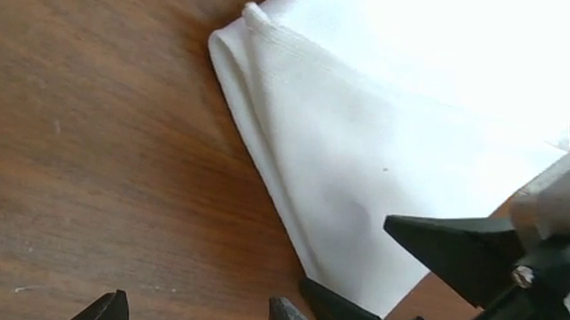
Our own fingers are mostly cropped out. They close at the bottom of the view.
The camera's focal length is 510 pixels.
Prompt: Give me the depth of the off-white cloth napkin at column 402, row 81. Reply in plain English.
Response: Approximately 12.1 inches.

Prompt: what sideways move puts the gripper in line with the off-white cloth napkin? Reply in plain English.
Response: 4.6 inches to the right or so.

